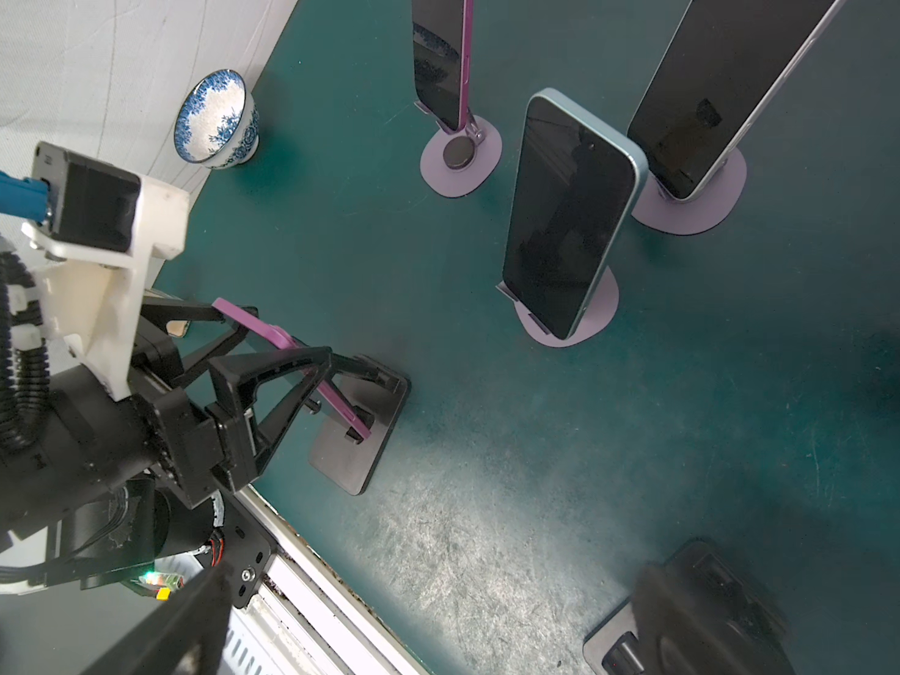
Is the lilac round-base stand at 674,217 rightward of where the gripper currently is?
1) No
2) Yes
2
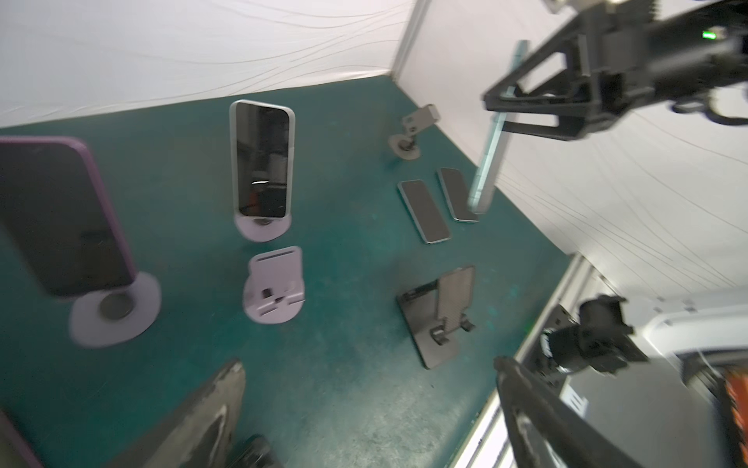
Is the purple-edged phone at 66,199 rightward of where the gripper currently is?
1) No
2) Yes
1
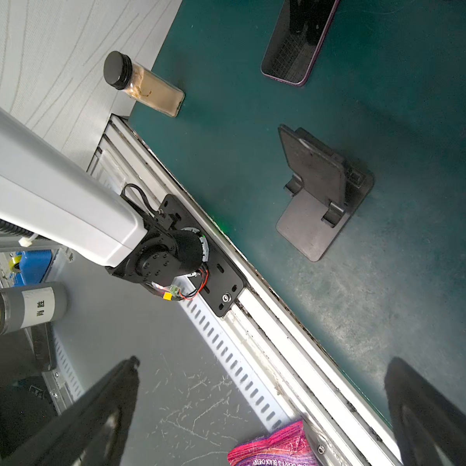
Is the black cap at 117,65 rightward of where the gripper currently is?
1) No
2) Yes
1
